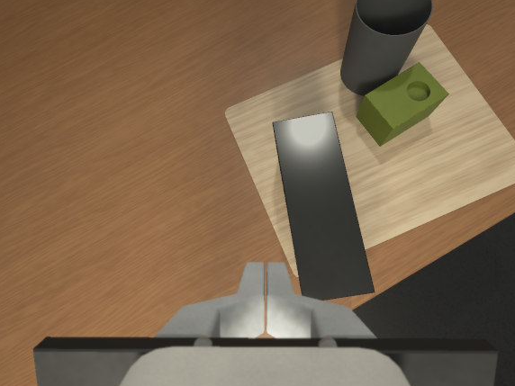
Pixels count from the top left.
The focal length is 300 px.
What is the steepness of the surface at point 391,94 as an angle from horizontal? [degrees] About 0 deg
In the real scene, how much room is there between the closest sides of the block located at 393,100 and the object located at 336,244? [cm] About 6.5 centimeters
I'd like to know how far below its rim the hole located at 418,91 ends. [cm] About 0.8 centimeters
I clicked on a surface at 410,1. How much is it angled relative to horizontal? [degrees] About 90 deg
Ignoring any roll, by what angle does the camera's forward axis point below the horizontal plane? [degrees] About 75 deg
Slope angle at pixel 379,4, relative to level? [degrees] About 90 deg
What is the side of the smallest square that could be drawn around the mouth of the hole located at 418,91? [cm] About 2.7 centimeters
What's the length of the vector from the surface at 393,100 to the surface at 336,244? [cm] About 19.6 centimeters
